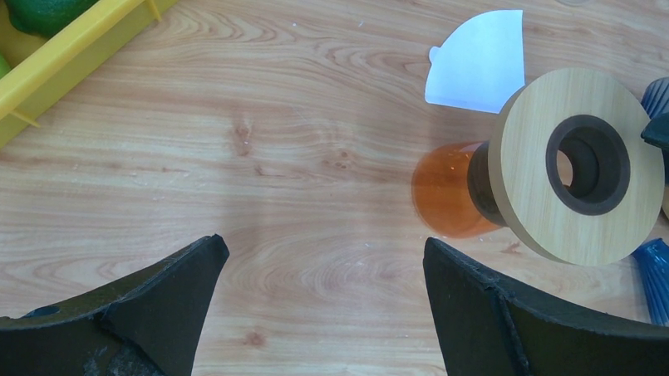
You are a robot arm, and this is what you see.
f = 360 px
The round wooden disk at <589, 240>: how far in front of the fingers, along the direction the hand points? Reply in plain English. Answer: The forward offset of the round wooden disk at <589, 240> from the gripper's fingertips along the gripper's axis is 3.3 centimetres.
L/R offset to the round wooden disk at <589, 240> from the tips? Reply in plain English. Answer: The left-right offset of the round wooden disk at <589, 240> with respect to the end effector is 15.7 centimetres to the right.
